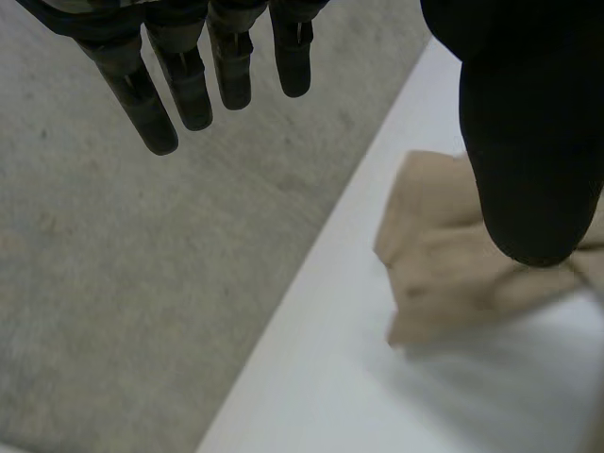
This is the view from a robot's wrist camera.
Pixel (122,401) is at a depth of 623mm.
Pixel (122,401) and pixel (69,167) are 401mm apart.
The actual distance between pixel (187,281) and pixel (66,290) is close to 189mm.
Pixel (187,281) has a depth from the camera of 659mm.
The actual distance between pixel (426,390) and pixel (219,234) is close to 471mm.
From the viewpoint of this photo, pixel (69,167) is 598mm away.
